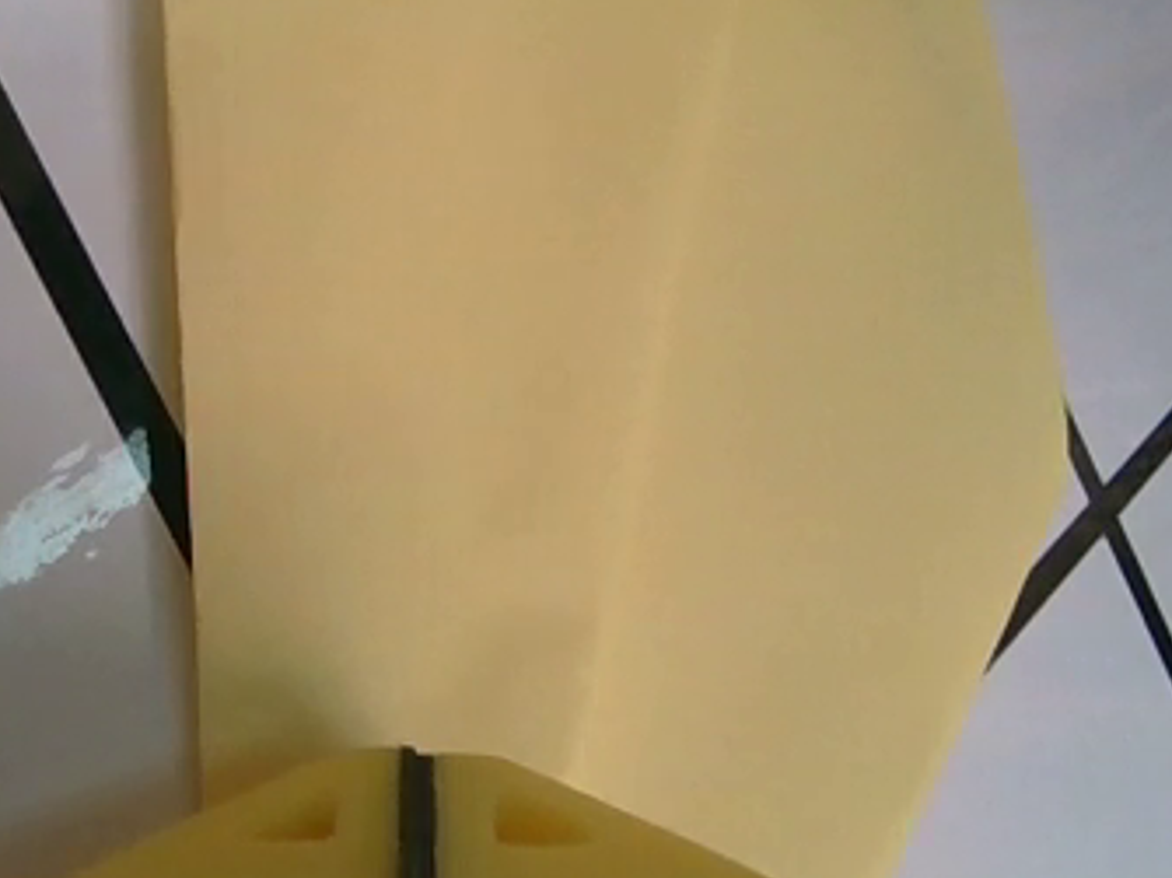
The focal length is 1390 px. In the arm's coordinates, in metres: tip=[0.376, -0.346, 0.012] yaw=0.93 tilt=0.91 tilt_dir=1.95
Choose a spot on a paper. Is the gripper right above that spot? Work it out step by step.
Paper: at (613, 246)
Going straight down, the gripper lands at: (367, 820)
Offset right in the image ≈ 0.025 m
Offset up in the image ≈ 0.047 m
Image right, in the arm's axes = (cos(yaw), sin(yaw)) = (cos(0.93), sin(0.93)) = (0.598, 0.802)
Image up, in the arm's axes = (-sin(yaw), cos(yaw)) = (-0.802, 0.598)
Move = offset right · image right + offset up · image up = 0.025 · (0.598, 0.802) + 0.047 · (-0.802, 0.598) = (-0.023, 0.048) m
Target = tip + move = (0.376, -0.346) + (-0.023, 0.048) = (0.353, -0.298) m
Length of the move = √((-0.023)² + 0.048²) = 0.053 m
Lined up (within 0.02 m)? 0.053 ≥ 0.02, so no
